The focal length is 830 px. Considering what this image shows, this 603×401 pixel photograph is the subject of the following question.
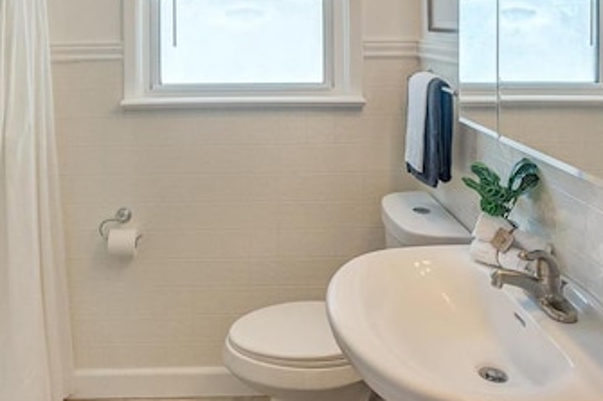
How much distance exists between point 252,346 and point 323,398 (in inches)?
9.7

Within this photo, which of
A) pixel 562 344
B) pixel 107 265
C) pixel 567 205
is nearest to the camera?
pixel 562 344

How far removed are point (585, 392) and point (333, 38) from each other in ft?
6.93

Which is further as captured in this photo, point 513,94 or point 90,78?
point 90,78

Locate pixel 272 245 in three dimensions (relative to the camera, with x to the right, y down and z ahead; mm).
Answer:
(-108, 167, 3075)

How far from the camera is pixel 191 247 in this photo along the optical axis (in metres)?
3.06

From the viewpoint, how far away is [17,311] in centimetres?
266

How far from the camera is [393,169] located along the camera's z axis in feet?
10.0

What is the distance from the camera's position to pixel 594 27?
1.43 metres

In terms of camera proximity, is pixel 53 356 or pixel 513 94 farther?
pixel 53 356

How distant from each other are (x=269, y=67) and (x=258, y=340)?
1126 millimetres

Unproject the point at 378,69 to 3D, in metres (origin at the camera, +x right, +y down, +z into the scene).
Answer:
(0.28, -0.47, 3.02)

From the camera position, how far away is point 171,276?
3.06 m

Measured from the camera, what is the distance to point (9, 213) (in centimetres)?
262

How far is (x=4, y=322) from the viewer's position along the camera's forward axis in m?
2.69

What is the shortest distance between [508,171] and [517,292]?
0.48m

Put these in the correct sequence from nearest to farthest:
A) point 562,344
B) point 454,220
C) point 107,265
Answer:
point 562,344
point 454,220
point 107,265

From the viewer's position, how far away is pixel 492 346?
1.65m

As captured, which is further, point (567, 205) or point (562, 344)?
point (567, 205)

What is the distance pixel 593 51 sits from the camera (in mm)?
1441

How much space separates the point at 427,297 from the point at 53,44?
178 cm

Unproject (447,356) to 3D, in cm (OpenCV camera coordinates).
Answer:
(28, 30, 160)

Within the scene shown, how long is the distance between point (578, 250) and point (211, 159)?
165 centimetres
